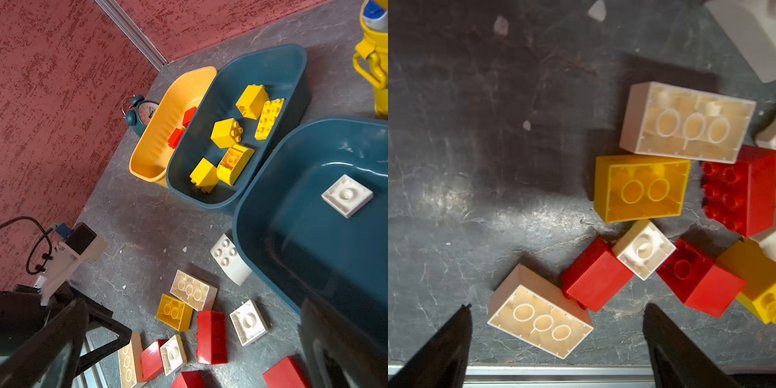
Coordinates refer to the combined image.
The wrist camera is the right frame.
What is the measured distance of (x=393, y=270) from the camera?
121 mm

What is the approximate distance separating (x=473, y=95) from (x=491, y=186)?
4.6cm

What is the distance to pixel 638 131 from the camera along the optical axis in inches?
4.45

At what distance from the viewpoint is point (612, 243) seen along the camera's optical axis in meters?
0.16

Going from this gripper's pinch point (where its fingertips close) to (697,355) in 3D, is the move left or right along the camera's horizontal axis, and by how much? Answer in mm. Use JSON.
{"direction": "right", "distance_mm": 46}

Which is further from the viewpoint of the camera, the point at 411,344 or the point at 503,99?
the point at 411,344

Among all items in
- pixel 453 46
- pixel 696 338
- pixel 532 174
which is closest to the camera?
pixel 453 46

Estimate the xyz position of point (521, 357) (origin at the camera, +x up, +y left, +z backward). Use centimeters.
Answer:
(-12.5, 5.0, -17.5)

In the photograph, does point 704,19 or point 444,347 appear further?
point 704,19

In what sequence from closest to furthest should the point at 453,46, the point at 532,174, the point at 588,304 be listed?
the point at 453,46
the point at 532,174
the point at 588,304

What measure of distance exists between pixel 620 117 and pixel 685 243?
0.339ft

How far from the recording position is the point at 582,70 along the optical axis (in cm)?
11.6

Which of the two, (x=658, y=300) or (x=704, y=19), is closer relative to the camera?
(x=704, y=19)

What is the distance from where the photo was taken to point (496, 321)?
0.13 meters

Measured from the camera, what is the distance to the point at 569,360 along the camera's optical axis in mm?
191

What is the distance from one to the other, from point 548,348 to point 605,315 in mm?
55

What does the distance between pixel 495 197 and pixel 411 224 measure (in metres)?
0.05

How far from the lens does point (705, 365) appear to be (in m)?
0.07

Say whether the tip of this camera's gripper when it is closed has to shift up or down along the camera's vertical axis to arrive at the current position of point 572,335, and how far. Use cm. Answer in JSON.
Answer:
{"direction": "down", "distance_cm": 4.1}

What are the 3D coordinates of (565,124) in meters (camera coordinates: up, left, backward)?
(0.037, 0.010, -0.123)

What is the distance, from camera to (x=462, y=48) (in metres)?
0.10

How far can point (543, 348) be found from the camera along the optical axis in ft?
0.48

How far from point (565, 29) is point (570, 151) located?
57mm

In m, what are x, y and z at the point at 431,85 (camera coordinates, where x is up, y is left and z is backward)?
(0.049, 0.073, -0.098)

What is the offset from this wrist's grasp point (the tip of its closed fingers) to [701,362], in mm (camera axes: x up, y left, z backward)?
(4, -46, 26)

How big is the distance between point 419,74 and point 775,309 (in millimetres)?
253

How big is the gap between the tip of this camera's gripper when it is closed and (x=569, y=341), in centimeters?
7.5
